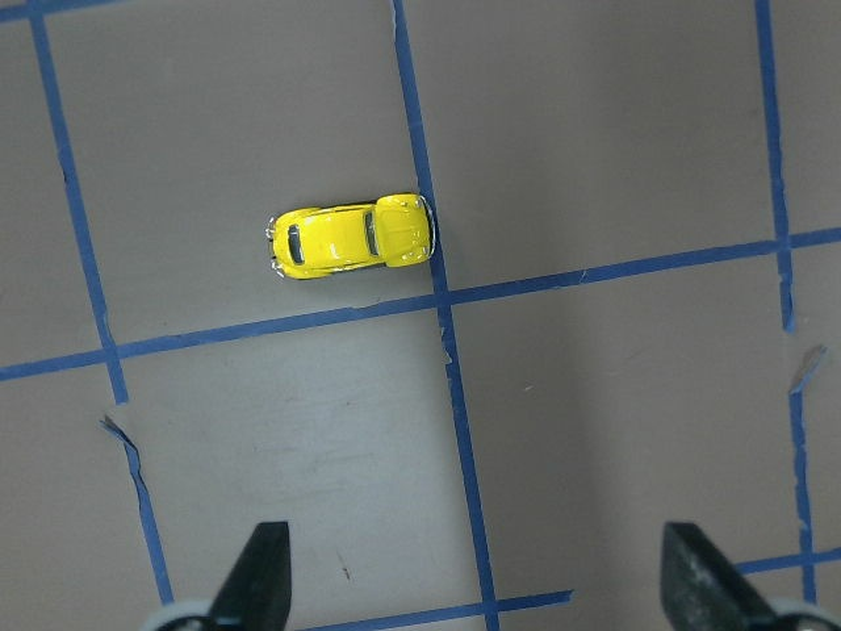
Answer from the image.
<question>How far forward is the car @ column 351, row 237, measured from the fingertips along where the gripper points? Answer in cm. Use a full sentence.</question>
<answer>To be level with the car @ column 351, row 237, the gripper must still advance 24.0 centimeters.</answer>
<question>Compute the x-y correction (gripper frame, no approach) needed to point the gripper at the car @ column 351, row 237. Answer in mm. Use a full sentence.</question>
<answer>The alignment correction needed for the car @ column 351, row 237 in the end effector's frame is 61 millimeters left and 82 millimeters up.</answer>
